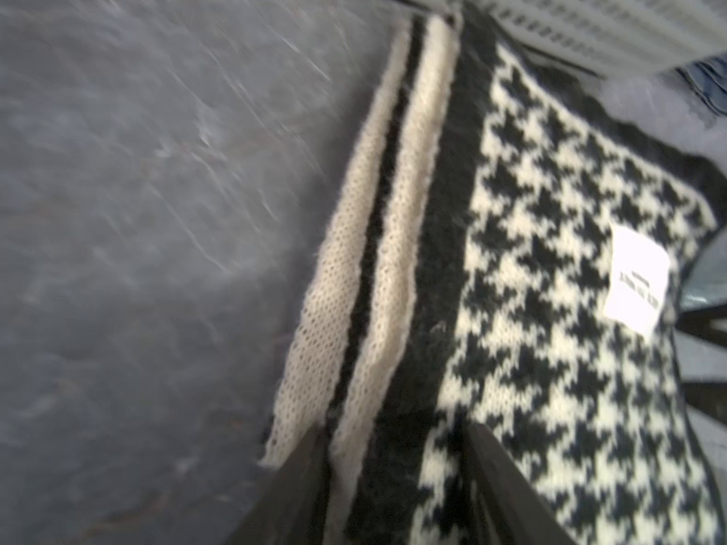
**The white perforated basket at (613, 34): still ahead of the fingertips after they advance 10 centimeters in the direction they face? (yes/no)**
Yes.

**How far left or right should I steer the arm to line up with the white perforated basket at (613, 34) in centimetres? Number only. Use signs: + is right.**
+12.0

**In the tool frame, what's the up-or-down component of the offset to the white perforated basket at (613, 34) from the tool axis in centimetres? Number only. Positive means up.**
+11.8

